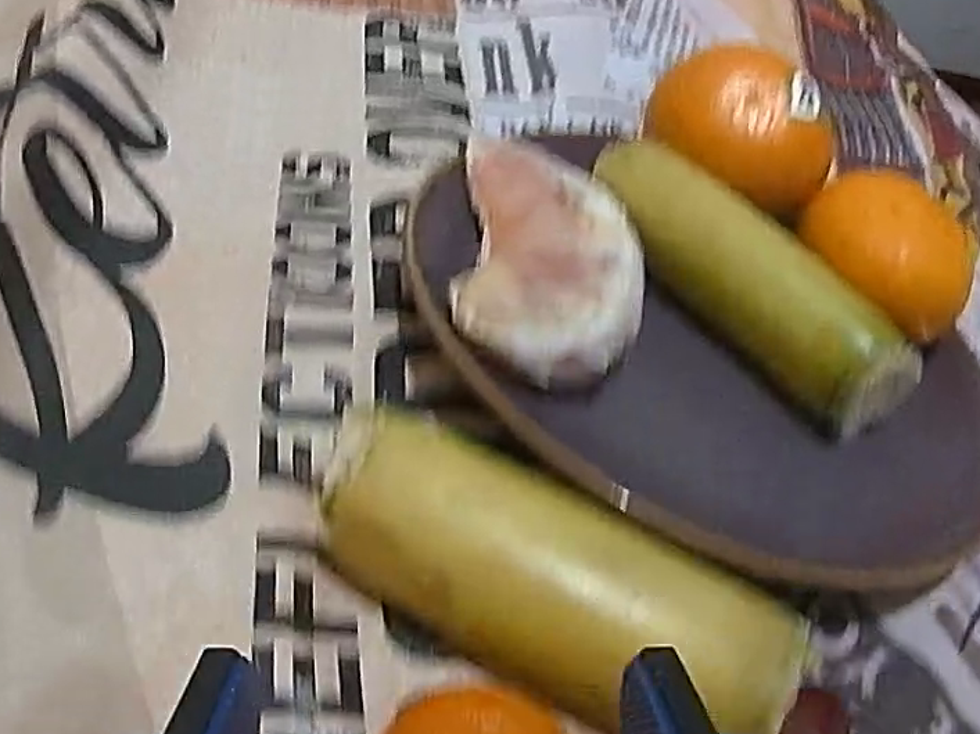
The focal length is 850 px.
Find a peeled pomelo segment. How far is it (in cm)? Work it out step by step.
Position in the image: (553, 292)
Endpoints: (480, 258), (642, 279)
Size in the image = sqrt((642 - 480)^2 + (279 - 258)^2) = 163 px
Physical size: about 4.3 cm
Depth = focal length * physical size / size in the image = 850 * 4.3 / 163 = 22.4 cm
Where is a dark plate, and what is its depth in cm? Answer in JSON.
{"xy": [685, 436], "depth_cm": 21.9}
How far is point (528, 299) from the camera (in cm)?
20.4
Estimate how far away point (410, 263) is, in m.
0.212
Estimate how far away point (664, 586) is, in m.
0.164
